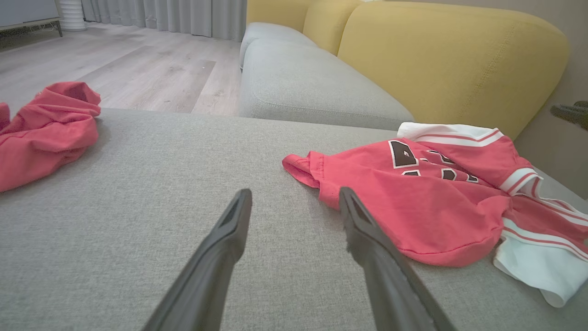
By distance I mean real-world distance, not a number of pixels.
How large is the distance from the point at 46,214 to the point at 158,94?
138.3cm

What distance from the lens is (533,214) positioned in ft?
0.838

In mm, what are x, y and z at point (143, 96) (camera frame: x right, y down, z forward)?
(-856, -446, 1251)

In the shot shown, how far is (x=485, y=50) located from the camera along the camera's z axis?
0.578 m

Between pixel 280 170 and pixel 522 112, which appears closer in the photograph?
pixel 280 170

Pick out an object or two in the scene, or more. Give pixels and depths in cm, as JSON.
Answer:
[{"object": "yellow backrest", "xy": [450, 60], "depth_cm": 66.7}]

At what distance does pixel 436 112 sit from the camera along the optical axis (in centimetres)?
70.8

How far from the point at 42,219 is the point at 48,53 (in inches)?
94.22

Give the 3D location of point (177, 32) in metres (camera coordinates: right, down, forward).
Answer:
(-1.629, -2.002, 3.071)

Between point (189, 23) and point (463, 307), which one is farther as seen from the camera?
point (189, 23)

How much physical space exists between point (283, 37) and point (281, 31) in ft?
1.224

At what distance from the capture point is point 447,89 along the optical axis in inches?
26.62

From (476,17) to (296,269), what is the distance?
2.862 ft

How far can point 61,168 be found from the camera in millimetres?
228

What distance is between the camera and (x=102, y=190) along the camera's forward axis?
0.214 m

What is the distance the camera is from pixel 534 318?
191mm

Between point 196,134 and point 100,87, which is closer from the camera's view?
point 196,134

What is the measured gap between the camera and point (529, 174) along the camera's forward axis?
262 millimetres
